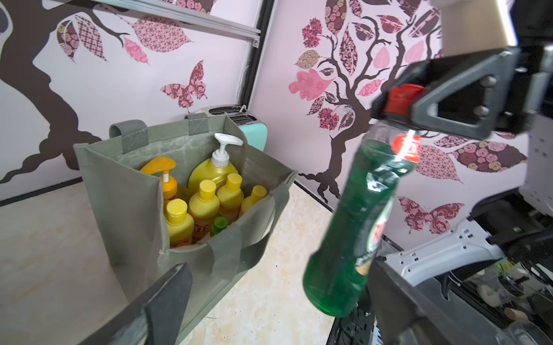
Getting the green Fairy bottle @ (350, 239) to the big yellow white-pump bottle @ (215, 170) means moving it which way on screen, right or left? left
To reach where the big yellow white-pump bottle @ (215, 170) sits, must the green Fairy bottle @ (350, 239) move closer to the camera or farther from the camera? farther
Image question: is the big yellow white-pump bottle @ (215, 170) up or down from the green Fairy bottle @ (350, 239)? up
